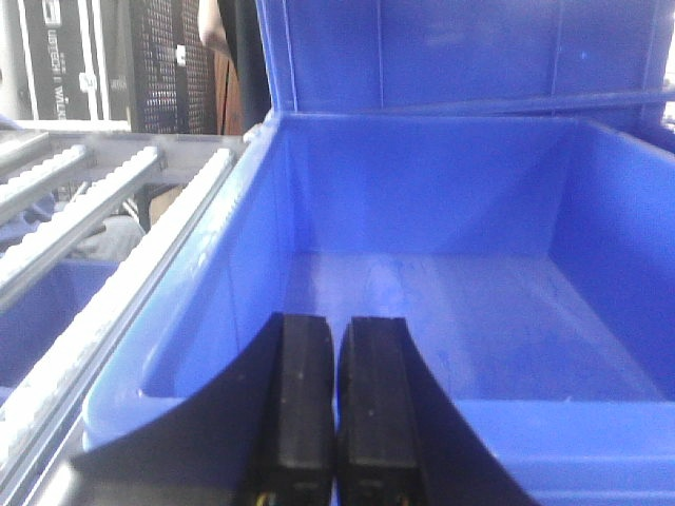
Prompt: I'd like to know the distance between point 365,290 and point 322,114.
(A) 416 mm (B) 202 mm
Response: (B)

Prompt: How far does point 451,225 sit from point 434,336?
(A) 359 mm (B) 181 mm
Response: (B)

Prompt: How much distance separates the camera from point 322,114?
(A) 1050 mm (B) 325 mm (C) 584 mm
Response: (C)

Prompt: Of point 492,443 and point 451,225, which has the smaller depth?
(A) point 492,443 (B) point 451,225
Response: (A)

Prompt: Need to know if point 300,27 is further from the camera than point 434,336.
(A) No (B) Yes
Response: (B)

